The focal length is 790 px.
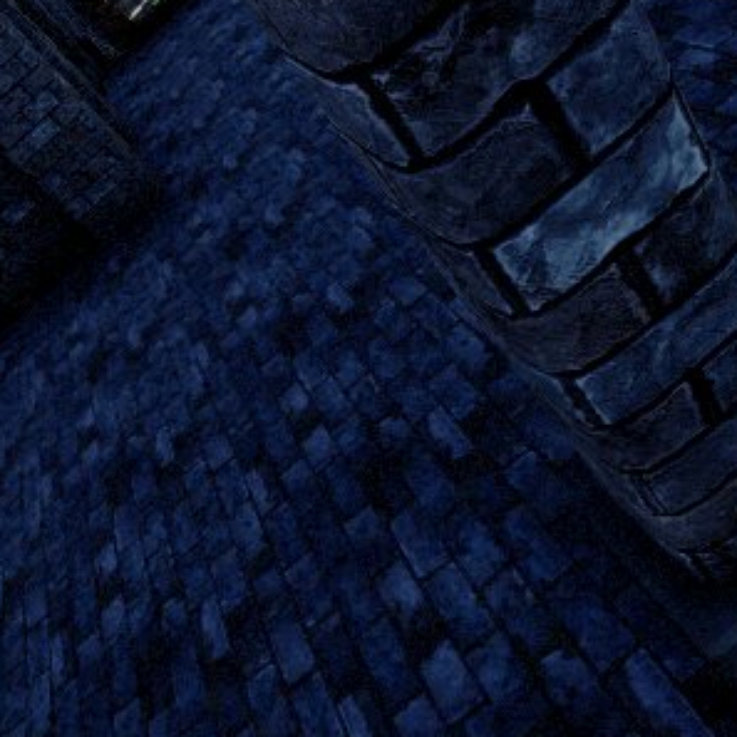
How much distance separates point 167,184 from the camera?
7936mm

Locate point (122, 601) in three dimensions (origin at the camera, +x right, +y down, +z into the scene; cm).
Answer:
(-140, 129, 447)

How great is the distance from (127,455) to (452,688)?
2980mm

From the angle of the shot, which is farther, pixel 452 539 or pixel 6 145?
pixel 6 145

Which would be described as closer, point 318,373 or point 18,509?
point 318,373

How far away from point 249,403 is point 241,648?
1.57m

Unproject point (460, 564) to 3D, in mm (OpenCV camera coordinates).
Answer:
(362, 803, 3461)

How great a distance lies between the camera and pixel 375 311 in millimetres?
4785

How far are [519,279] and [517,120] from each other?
1.02 ft

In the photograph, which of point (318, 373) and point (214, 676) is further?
point (318, 373)

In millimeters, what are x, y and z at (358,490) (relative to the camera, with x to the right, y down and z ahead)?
(-72, 585, 4013)

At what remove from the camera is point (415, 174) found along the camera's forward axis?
1356 millimetres

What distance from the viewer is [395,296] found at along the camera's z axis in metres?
4.76

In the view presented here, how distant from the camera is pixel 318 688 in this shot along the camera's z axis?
3.47m

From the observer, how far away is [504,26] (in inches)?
48.3

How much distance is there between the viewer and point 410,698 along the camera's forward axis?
3.23m

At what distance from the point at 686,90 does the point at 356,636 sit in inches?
132

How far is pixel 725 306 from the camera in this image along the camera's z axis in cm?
174

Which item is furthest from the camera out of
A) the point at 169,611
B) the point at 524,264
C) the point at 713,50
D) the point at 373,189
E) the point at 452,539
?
the point at 373,189

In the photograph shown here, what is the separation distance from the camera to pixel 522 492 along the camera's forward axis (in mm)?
3506

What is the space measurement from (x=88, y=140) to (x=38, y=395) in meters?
2.46

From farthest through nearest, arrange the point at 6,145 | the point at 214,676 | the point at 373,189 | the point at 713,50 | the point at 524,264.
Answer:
1. the point at 6,145
2. the point at 373,189
3. the point at 713,50
4. the point at 214,676
5. the point at 524,264

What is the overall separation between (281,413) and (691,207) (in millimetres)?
3383
